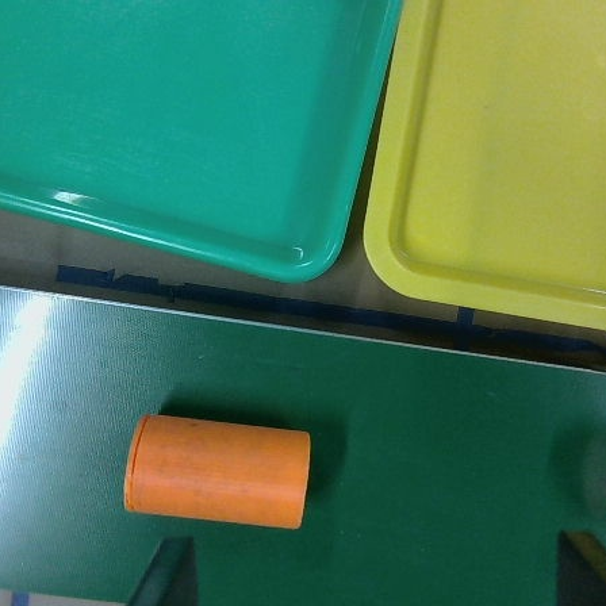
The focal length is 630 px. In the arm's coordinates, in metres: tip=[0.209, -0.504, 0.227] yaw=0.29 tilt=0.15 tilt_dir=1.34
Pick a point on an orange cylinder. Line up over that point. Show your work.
Orange cylinder: at (192, 467)
Going straight down, the gripper lands at: (327, 443)
Offset right in the image ≈ -0.064 m
Offset up in the image ≈ -0.004 m
Image right, in the arm's axes = (cos(yaw), sin(yaw)) = (cos(0.29), sin(0.29)) = (0.958, 0.286)
Image up, in the arm's axes = (-sin(yaw), cos(yaw)) = (-0.286, 0.958)
Move = offset right × image right + offset up × image up = -0.064 × (0.958, 0.286) + (-0.004) × (-0.286, 0.958) = (-0.060, -0.022) m
Goal = tip + move = (0.209, -0.504) + (-0.060, -0.022) = (0.149, -0.526) m
Distance to move = √((-0.060)² + (-0.022)²) = 0.064 m
Already lined up (within 0.02 m)? 0.064 ≥ 0.02, so no
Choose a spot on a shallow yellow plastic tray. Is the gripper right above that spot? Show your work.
Shallow yellow plastic tray: at (564, 172)
Going straight down, the gripper lands at: (327, 443)
Offset right in the image ≈ 0.154 m
Offset up in the image ≈ 0.151 m
Image right, in the arm's axes = (cos(yaw), sin(yaw)) = (cos(0.29), sin(0.29)) = (0.958, 0.286)
Image up, in the arm's axes = (-sin(yaw), cos(yaw)) = (-0.286, 0.958)
Move = offset right × image right + offset up × image up = 0.154 × (0.958, 0.286) + 0.151 × (-0.286, 0.958) = (0.104, 0.189) m
Goal = tip + move = (0.209, -0.504) + (0.104, 0.189) = (0.313, -0.315) m
Distance to move = √(0.104² + 0.189²) = 0.216 m
Lined up (within 0.02 m)? 0.216 ≥ 0.02, so no
